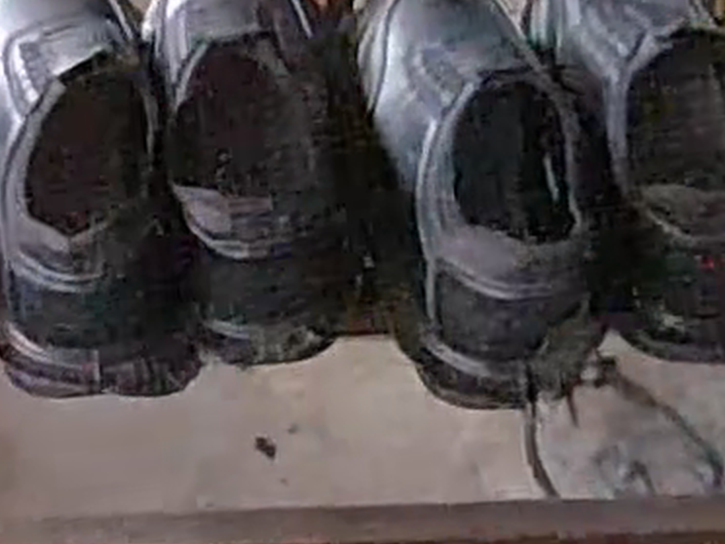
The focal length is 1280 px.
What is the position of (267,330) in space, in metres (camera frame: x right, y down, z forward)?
(-0.045, 0.028, 0.610)

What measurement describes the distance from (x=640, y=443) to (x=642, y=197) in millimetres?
764

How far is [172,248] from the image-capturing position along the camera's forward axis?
60.1 centimetres

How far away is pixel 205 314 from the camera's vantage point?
23.82 inches

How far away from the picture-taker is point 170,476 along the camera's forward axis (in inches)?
52.18

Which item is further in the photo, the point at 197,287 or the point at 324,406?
the point at 324,406

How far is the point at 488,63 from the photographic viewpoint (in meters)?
0.660

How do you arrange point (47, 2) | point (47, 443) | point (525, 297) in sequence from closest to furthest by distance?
1. point (525, 297)
2. point (47, 2)
3. point (47, 443)

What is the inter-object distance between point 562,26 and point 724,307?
195 mm

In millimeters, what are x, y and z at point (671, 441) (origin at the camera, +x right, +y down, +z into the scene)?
(313, 171, 1347)

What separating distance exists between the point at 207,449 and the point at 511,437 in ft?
1.017

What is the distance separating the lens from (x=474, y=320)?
1.949ft

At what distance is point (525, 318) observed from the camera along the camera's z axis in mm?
589

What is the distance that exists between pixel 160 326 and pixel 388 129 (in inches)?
6.72

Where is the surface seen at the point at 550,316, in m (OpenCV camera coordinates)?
(0.085, 0.020, 0.595)

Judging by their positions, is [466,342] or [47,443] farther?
[47,443]

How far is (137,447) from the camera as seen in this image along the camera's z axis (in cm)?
132.6

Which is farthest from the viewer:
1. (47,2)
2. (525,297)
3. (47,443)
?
(47,443)

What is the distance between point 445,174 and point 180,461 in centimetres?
78.0

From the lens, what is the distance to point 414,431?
132.0 cm

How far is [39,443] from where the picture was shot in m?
1.318

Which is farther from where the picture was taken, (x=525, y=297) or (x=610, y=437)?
(x=610, y=437)

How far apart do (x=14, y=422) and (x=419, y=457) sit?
16.45 inches
